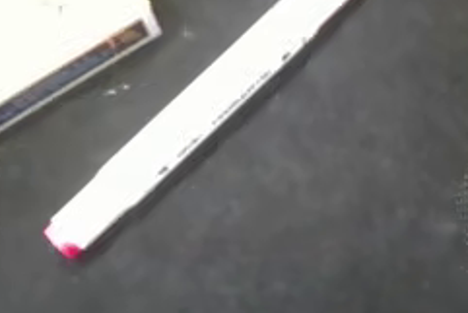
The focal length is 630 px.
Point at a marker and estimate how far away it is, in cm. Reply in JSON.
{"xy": [284, 32], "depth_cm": 22.3}
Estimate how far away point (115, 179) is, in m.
0.22
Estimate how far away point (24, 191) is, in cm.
24.0
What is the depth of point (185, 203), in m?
0.22
